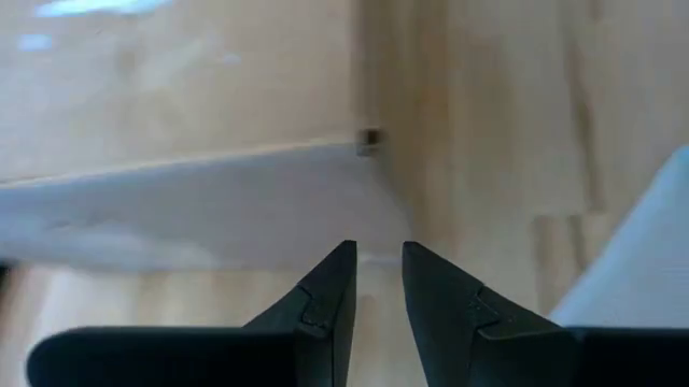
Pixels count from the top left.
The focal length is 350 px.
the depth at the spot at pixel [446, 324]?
0.069 meters
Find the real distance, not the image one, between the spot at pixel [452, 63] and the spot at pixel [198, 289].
0.265 meters
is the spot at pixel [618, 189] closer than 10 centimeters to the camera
No
